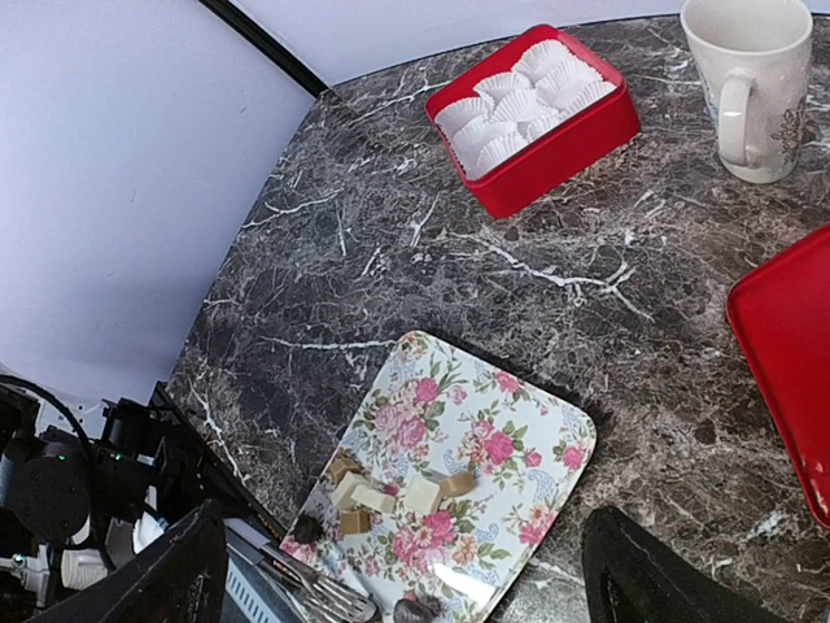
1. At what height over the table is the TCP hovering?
The tips are 0.232 m up.
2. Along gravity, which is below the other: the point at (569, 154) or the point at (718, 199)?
The point at (718, 199) is lower.
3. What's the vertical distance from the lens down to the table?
The camera is at 0.318 m.
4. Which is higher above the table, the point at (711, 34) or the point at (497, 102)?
The point at (711, 34) is higher.
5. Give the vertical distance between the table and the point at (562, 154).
It's 0.032 m up.
